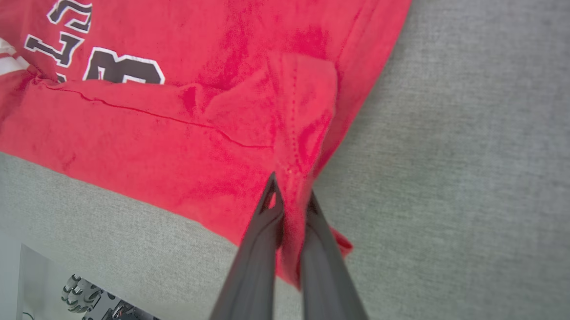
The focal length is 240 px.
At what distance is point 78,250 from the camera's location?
0.647ft

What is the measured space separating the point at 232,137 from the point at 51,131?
164 mm

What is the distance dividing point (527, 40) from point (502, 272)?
0.106m

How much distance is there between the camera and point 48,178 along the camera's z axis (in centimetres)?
20.3

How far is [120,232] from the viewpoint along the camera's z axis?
17.9cm

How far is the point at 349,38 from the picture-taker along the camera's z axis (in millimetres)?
114

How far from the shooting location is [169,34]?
153 millimetres

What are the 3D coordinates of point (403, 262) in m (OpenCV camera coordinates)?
(0.060, 0.052, 0.118)

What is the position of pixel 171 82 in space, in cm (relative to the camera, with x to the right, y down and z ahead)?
(-7.2, -5.0, 15.2)

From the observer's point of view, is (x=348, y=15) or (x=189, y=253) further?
(x=189, y=253)

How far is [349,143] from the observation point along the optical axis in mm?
122

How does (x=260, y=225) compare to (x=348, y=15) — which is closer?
(x=260, y=225)

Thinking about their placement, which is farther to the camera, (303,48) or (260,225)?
(303,48)

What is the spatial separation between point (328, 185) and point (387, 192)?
0.029 metres

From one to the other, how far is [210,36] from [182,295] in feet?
0.577

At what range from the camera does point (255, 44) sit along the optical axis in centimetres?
13.4

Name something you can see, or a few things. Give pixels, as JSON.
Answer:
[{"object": "red hem", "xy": [293, 205]}]

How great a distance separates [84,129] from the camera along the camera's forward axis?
171 mm
